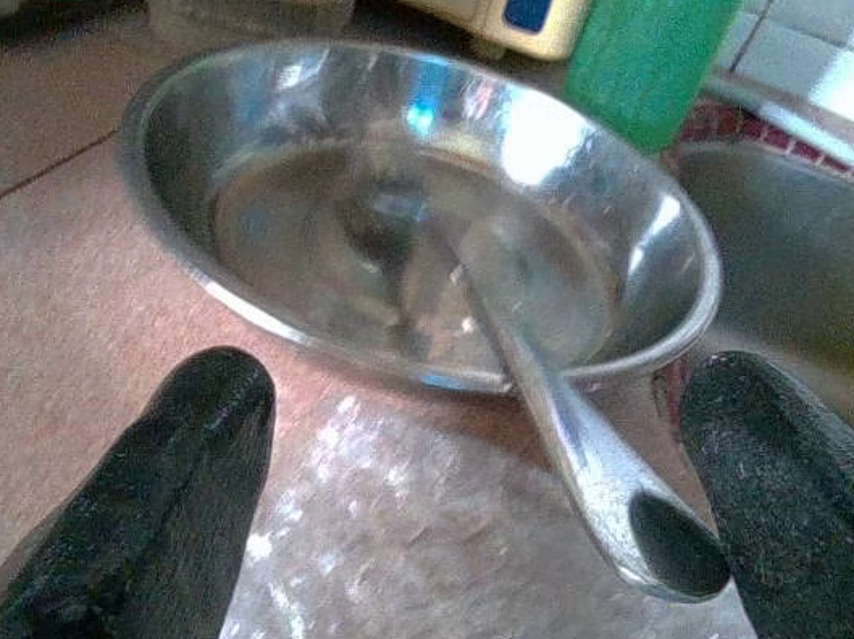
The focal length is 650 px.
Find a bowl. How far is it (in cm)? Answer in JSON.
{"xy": [307, 173], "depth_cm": 20.0}
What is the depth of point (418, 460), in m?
0.130
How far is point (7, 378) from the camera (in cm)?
13.6
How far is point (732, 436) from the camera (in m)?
0.089
